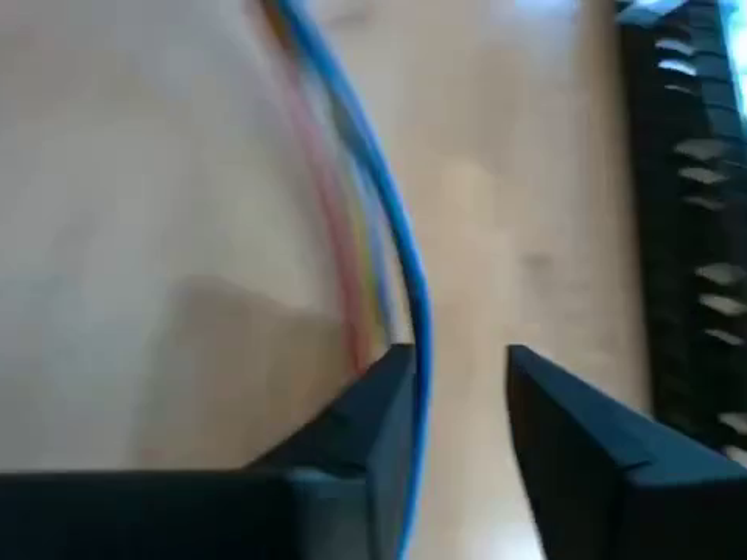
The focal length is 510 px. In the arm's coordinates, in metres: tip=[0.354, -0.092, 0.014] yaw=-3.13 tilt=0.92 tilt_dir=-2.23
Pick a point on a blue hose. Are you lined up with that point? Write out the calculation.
Blue hose: at (302, 30)
Spot straight below the gripper: (387, 377)
Gap right in the image ≈ -0.033 m
Gap up in the image ≈ 0.090 m
Image right, in the arm's axes = (cos(yaw), sin(yaw)) = (cos(-3.13), sin(-3.13)) = (-1.000, -0.012)
Image up, in the arm's axes = (-sin(yaw), cos(yaw)) = (0.012, -1.000)
Move = gap right × image right + gap up × image up = -0.033 × (-1.000, -0.012) + 0.090 × (0.012, -1.000) = (0.034, -0.090) m
Target = tip + move = (0.354, -0.092) + (0.034, -0.090) = (0.388, -0.182) m
Distance to move = √(0.034² + (-0.090)²) = 0.096 m
Lined up (within 0.02 m)? 0.096 ≥ 0.02, so no
